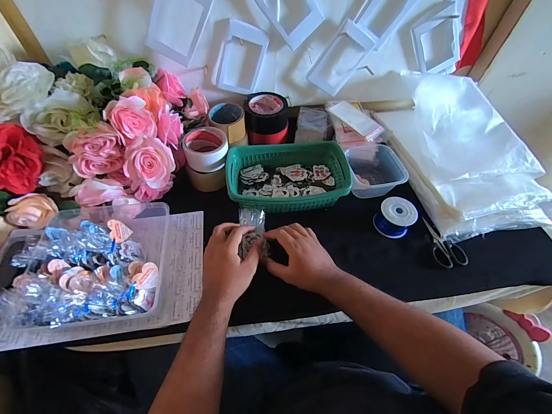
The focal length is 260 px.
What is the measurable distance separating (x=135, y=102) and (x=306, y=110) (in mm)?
408

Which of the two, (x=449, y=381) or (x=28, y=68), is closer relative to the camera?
(x=449, y=381)

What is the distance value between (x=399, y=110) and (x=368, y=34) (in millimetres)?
244

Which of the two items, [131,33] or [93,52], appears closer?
[93,52]

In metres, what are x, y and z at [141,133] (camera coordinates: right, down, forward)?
(-0.233, -0.128, 0.449)

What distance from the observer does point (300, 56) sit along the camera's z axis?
598 millimetres

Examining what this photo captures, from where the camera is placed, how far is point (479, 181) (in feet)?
1.791

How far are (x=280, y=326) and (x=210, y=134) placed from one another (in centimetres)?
42.3

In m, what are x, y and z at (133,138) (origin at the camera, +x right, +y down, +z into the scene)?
(-0.239, -0.114, 0.434)

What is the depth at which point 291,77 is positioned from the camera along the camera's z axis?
63.6cm

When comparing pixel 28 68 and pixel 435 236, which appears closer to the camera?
pixel 28 68

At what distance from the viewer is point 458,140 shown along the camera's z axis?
0.600 meters

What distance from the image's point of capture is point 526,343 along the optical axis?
2.273ft

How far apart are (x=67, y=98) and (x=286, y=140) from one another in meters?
0.438

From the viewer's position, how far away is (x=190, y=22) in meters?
0.518

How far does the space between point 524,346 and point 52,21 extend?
130.9 cm

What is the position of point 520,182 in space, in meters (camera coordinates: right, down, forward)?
(0.528, -0.053, 0.559)

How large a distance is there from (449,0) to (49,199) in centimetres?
87.8

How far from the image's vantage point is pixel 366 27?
1.824ft

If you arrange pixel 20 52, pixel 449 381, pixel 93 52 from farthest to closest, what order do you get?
pixel 20 52, pixel 93 52, pixel 449 381

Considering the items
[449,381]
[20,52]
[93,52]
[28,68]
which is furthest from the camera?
[20,52]

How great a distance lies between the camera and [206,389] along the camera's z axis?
1.110 ft

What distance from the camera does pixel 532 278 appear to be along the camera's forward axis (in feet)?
1.620
